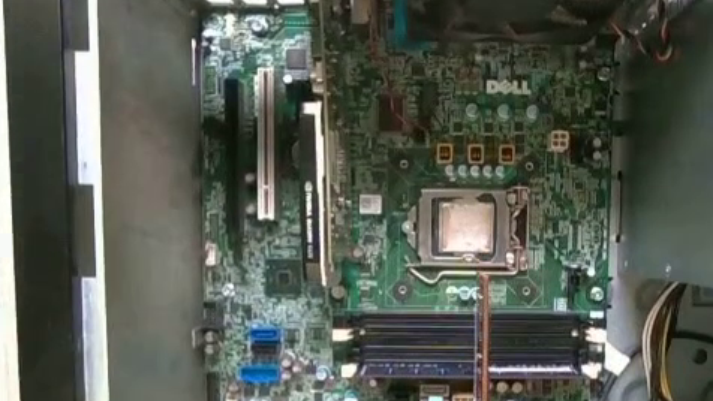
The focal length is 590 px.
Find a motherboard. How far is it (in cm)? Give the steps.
Location: (382, 169)
Edge pixels: (203, 205), (609, 212)
Size in pixels = sqrt((609 - 203)^2 + (212 - 205)^2) = 406 px
Physical size ≈ 24.4 cm
Distance = focal length * physical size / size in pixels = 590 * 24.4 / 406 = 35.5 cm
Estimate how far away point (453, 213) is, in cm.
35.1
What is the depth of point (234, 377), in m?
0.36
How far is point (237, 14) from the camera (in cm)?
34.5
